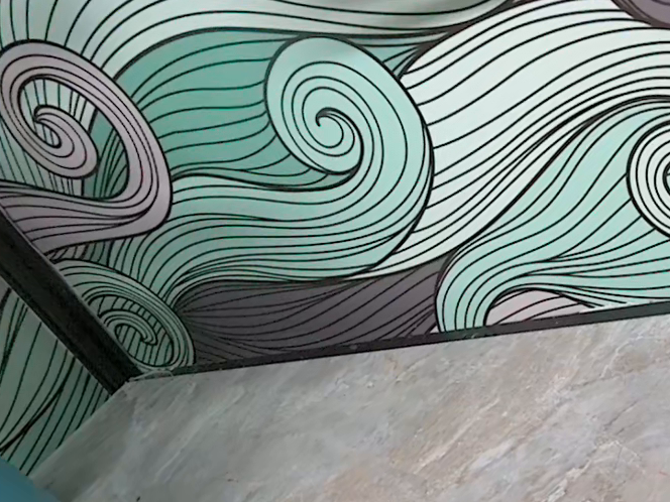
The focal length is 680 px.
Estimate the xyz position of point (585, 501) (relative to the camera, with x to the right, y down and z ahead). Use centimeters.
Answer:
(14.5, 14.1, 38.0)

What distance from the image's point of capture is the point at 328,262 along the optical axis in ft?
2.323

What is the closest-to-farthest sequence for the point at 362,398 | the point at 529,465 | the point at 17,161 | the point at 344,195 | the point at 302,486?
the point at 529,465 < the point at 302,486 < the point at 362,398 < the point at 344,195 < the point at 17,161

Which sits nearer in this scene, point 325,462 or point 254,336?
point 325,462

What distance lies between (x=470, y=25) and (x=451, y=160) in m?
0.107

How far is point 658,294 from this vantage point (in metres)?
0.519

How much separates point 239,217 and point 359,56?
0.746 feet

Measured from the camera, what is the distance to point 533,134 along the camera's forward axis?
51.8 centimetres

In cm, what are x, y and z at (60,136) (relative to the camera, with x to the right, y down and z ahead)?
(-24.0, -9.8, 80.8)

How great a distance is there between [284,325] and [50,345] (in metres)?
0.278

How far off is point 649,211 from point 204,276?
48.8 centimetres

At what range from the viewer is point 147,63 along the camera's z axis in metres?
0.693

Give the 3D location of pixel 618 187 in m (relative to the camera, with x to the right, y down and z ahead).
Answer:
(0.214, -0.049, 0.500)

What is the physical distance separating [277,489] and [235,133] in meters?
0.294

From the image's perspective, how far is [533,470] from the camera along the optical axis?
1.399ft

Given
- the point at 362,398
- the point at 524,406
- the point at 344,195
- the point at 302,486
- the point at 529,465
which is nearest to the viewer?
the point at 529,465

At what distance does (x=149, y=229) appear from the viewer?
81.9 cm

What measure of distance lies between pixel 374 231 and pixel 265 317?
193 millimetres

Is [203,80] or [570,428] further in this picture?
[203,80]

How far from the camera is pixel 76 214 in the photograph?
2.834 feet

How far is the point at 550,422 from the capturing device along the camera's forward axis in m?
0.455

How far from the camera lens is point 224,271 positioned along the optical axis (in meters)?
0.795

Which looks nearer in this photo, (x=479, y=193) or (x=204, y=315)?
(x=479, y=193)
